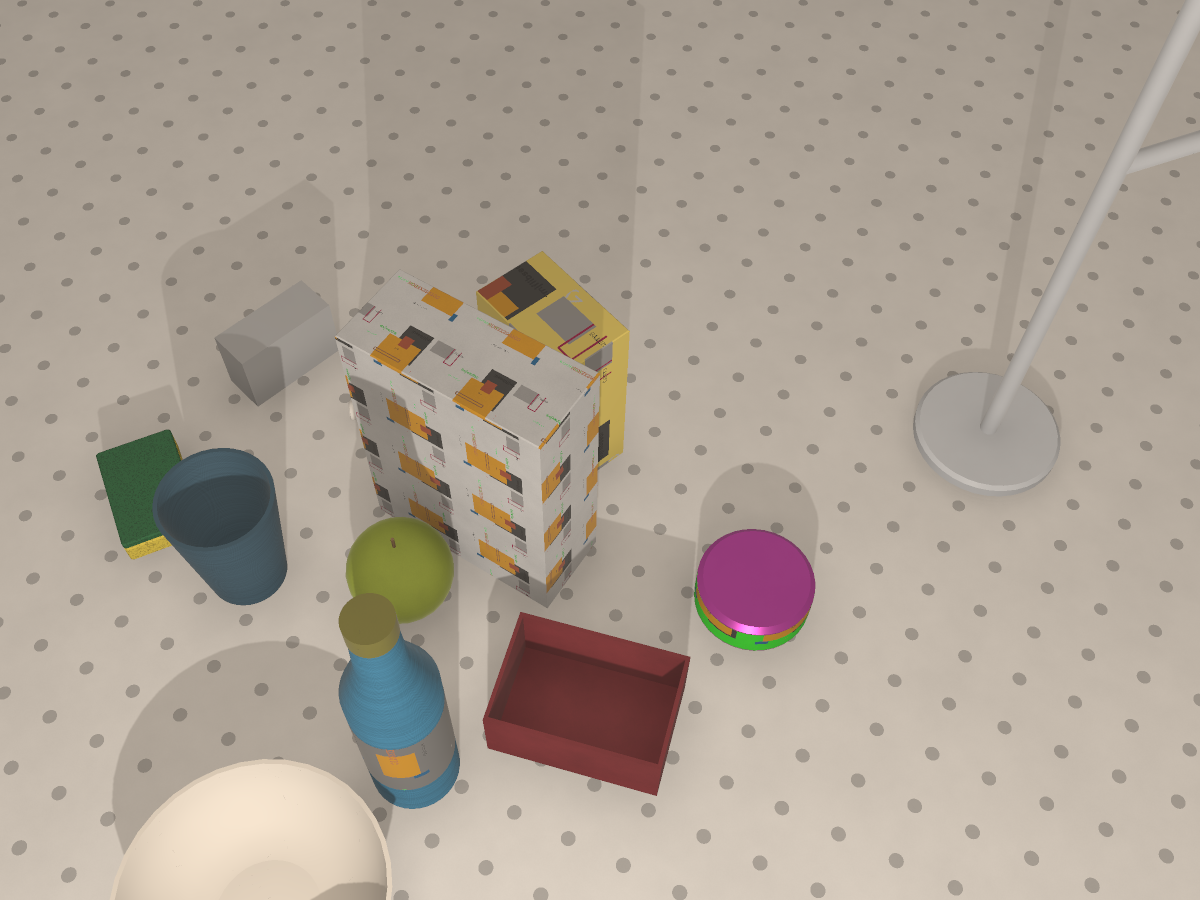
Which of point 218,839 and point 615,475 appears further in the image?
point 615,475

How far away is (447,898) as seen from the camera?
2.611 feet

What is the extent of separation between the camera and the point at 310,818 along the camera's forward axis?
80.6 cm

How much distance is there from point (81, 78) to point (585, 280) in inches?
21.90

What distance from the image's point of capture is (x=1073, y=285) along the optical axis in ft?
3.564

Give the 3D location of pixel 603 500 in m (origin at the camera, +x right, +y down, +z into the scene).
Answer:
(0.003, 0.039, 0.960)

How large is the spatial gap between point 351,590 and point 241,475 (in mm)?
113

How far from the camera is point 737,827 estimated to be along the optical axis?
82.3cm

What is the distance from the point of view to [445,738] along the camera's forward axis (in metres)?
0.770

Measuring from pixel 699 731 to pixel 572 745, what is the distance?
0.106 m

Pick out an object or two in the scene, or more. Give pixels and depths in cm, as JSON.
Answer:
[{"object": "cup", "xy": [220, 515], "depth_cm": 90.3}, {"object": "bottle", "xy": [396, 706], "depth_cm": 69.8}]

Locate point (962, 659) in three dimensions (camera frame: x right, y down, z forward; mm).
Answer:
(261, 151, 891)

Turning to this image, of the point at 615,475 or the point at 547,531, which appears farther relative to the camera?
the point at 615,475

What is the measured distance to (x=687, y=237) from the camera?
1111 mm

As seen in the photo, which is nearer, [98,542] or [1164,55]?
[1164,55]

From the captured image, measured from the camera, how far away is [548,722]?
858 mm

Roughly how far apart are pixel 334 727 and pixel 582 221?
50.6 cm

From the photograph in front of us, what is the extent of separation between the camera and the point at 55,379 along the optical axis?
101.5cm
